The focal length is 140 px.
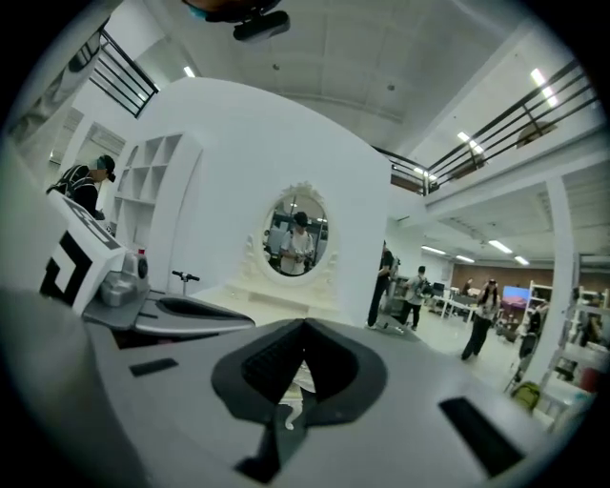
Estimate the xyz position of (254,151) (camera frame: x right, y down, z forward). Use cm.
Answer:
(-40.2, -71.1, 94.8)

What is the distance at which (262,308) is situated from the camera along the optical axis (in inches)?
31.39

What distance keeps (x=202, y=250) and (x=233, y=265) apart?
27.6cm

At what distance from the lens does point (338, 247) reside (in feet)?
3.122

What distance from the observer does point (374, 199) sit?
0.991 metres

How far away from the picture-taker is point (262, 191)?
0.951 meters

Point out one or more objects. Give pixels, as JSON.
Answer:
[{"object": "mirror", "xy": [295, 233]}]

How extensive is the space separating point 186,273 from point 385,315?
445.1 centimetres

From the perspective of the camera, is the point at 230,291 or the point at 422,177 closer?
the point at 230,291

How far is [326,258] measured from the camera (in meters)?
0.931

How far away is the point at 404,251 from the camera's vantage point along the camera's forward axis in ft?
12.416

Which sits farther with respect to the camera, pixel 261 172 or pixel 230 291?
pixel 261 172

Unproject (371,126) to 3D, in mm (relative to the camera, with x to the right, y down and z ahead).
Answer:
(1917, -3588, 3442)

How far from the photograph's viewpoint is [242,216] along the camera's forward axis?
94.9 centimetres

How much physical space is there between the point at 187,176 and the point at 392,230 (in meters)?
4.460

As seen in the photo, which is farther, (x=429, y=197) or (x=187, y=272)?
(x=429, y=197)

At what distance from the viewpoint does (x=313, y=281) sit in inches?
36.14

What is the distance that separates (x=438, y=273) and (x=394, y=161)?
4165 millimetres
